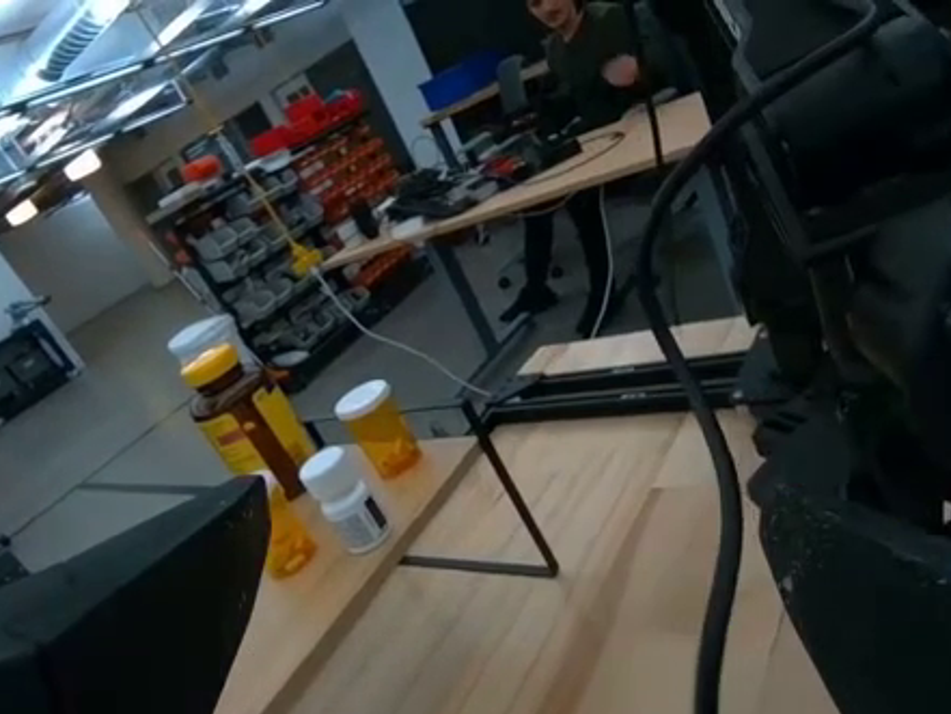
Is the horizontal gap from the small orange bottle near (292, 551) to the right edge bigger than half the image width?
Yes

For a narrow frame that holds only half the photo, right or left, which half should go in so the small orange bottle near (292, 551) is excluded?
Right

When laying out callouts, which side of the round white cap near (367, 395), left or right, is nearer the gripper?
Right

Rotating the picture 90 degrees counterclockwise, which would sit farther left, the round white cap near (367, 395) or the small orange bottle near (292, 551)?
The round white cap

